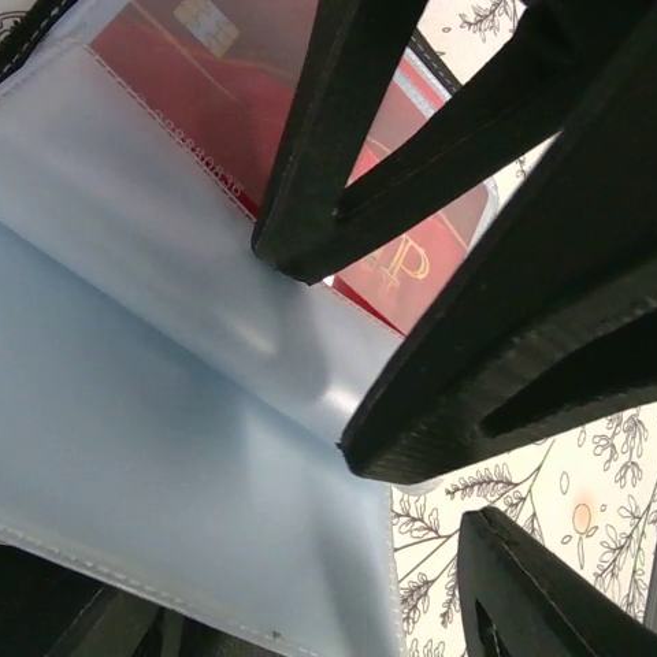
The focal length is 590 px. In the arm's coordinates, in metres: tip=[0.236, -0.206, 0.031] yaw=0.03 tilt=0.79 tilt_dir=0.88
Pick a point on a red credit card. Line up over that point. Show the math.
Red credit card: pixel (204, 55)
Where the gripper would land: (325, 541)
Gap right in the image ≈ -0.017 m
Gap up in the image ≈ 0.085 m
Image right, in the arm's axes = (cos(yaw), sin(yaw)) = (cos(0.03), sin(0.03)) = (1.000, 0.030)
Image up, in the arm's axes = (-sin(yaw), cos(yaw)) = (-0.030, 1.000)
Move = gap right × image right + gap up × image up = -0.017 × (1.000, 0.030) + 0.085 × (-0.030, 1.000) = (-0.020, 0.084) m
Target = tip + move = (0.236, -0.206) + (-0.020, 0.084) = (0.216, -0.122) m
Distance to move = √((-0.020)² + 0.084²) = 0.086 m
Lined up before the move (within 0.02 m)? 0.086 ≥ 0.02, so no
